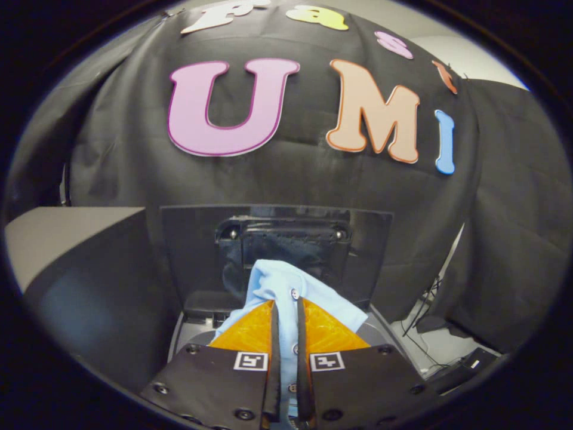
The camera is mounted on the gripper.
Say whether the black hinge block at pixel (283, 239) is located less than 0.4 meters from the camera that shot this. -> Yes
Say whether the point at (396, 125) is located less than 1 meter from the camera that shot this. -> Yes
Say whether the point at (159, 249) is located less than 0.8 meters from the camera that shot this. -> Yes
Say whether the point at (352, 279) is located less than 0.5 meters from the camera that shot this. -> Yes
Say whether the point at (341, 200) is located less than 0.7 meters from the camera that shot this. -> Yes
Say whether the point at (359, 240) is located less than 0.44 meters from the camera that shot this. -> Yes
